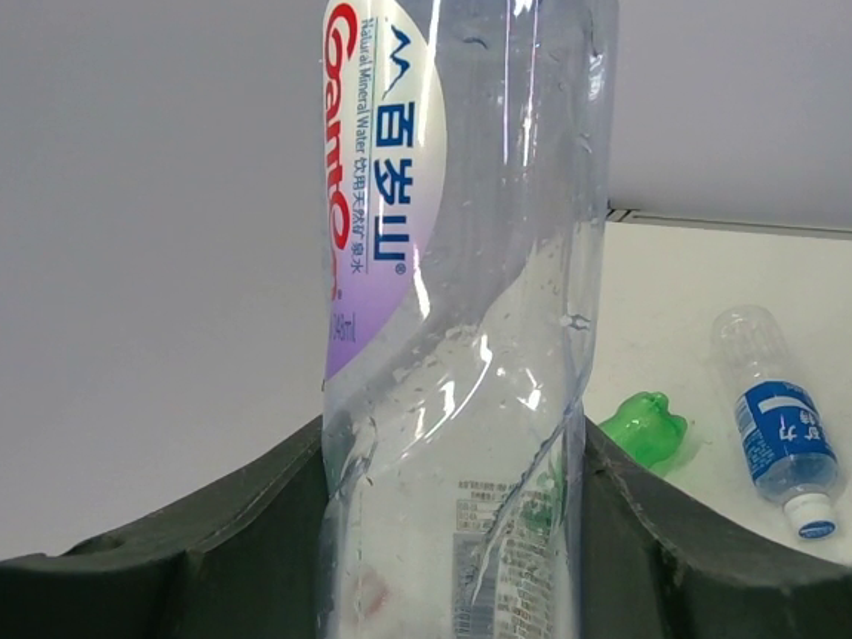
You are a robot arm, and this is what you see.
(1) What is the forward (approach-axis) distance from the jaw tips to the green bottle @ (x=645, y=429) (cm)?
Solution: 21.3 cm
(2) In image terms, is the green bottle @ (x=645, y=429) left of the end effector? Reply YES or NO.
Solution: NO
